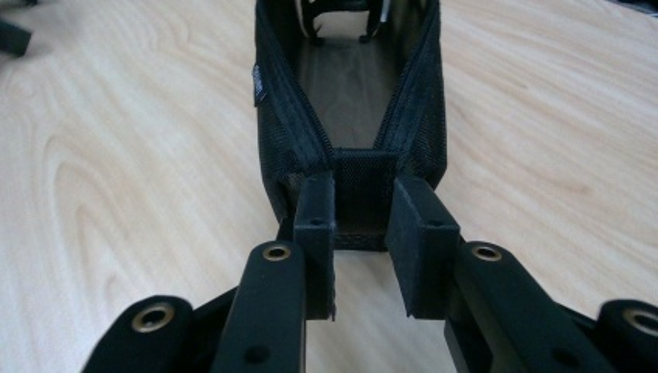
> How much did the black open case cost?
I can't tell from the photo how much the case cost.
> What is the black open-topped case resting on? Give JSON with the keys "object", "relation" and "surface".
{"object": "black open-topped case", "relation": "on", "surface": "light wood-look table"}
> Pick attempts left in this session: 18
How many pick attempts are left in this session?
18 pick attempts
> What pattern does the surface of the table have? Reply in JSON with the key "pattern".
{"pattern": "wood grain"}
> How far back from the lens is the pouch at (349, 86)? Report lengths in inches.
About 9.4 in.
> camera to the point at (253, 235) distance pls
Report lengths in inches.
About 6.7 in.
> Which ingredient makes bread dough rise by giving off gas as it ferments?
Yeast
